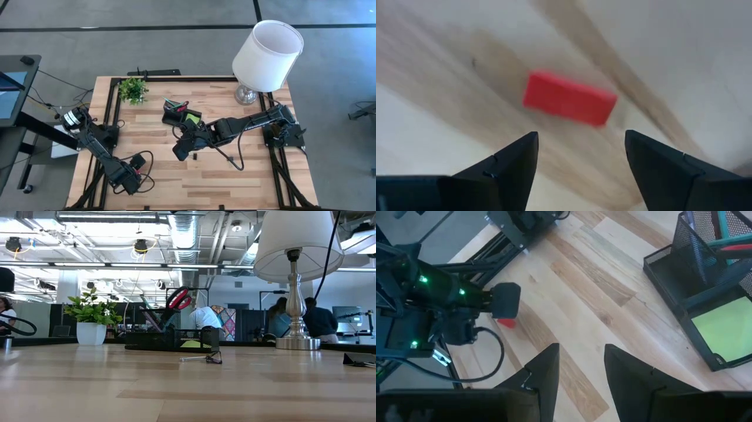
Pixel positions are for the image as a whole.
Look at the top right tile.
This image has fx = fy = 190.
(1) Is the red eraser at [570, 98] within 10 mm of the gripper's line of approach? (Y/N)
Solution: N.
